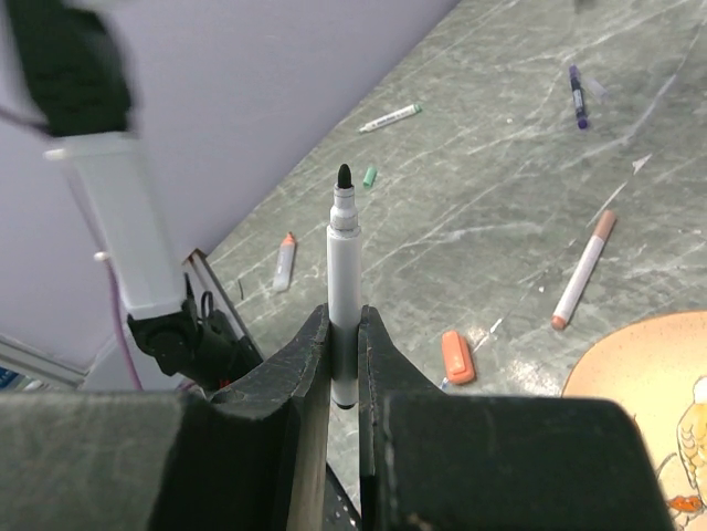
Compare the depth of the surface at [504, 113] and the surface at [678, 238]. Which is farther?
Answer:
The surface at [504, 113]
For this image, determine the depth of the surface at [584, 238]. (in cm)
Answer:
40.4 centimetres
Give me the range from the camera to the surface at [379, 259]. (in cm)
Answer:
53.0 centimetres
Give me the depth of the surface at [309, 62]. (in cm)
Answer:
75.0 centimetres
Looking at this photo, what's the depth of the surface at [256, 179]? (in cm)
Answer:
78.5 centimetres
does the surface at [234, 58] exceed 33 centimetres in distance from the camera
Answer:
Yes
